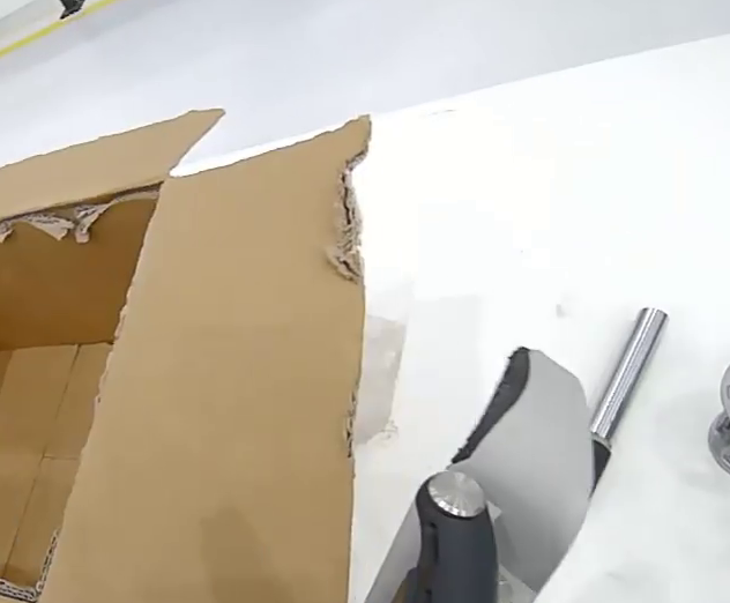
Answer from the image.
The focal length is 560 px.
Question: closer to camera: the metal rod near [627, 371] or the spot at [445, 113]?
Answer: the metal rod near [627, 371]

Question: Given the spot at [527, 148] and the spot at [231, 6], return the one closer to the camera.
Answer: the spot at [527, 148]

Question: Distance between the metal rod near [627, 371] and the spot at [527, 148] please
I need it in centimetres.
Answer: roughly 20.2 cm

Question: How far off is the spot at [101, 236] from whoever took this picture? I need it in centimetres.
Answer: roughly 34.2 cm

Question: the spot at [173, 201] vs the spot at [444, 49], which is further away
Answer: the spot at [444, 49]

Question: Looking at this photo, what's the depth of the spot at [342, 318]? I need it in centimetres.
Answer: roughly 21.0 cm

Question: Roughly how far is the spot at [173, 201] from the spot at [444, 49] in the actual scene? I need it in centimetres.
Answer: roughly 157.5 cm

